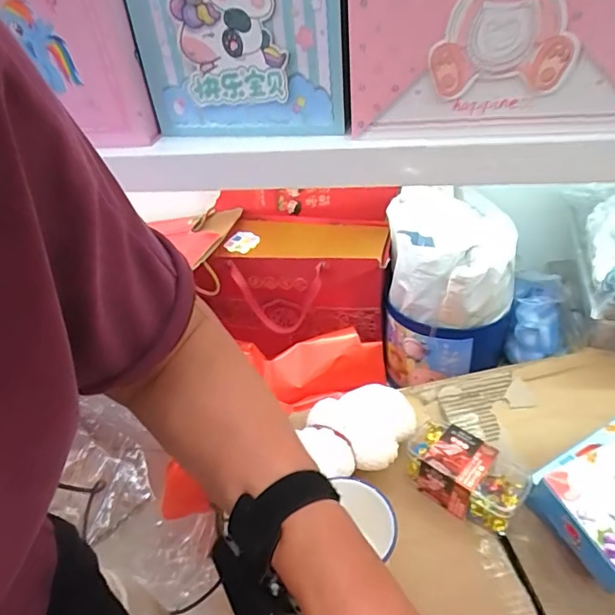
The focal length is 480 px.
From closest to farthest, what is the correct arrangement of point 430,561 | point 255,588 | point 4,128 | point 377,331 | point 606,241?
point 4,128 → point 255,588 → point 430,561 → point 606,241 → point 377,331

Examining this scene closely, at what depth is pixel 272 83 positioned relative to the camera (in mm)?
555

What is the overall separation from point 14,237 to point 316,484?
0.213 m

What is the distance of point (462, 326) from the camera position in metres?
0.677

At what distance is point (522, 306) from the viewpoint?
0.715m

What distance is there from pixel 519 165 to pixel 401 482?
0.373 m

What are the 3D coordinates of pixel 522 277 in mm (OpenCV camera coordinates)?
(311, -43, 697)

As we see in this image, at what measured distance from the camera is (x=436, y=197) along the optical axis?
2.164 feet

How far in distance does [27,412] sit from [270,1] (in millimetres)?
484

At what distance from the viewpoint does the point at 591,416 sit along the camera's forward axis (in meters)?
0.575

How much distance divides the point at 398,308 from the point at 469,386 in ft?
0.517

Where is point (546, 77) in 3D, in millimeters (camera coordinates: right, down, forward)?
(241, -232, 486)

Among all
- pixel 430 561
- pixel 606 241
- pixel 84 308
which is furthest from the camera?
pixel 606 241

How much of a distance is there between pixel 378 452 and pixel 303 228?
453 millimetres

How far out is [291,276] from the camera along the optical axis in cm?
75.9

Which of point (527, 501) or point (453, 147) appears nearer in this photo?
point (527, 501)

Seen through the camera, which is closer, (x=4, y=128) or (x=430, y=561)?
(x=4, y=128)

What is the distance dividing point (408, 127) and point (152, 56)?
1.029ft

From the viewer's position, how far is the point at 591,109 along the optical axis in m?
0.498

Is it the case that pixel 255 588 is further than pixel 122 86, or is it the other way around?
pixel 122 86

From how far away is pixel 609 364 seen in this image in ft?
2.062

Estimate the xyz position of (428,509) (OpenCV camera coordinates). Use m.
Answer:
(0.127, 0.212, 0.503)

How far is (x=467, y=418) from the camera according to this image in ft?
2.007
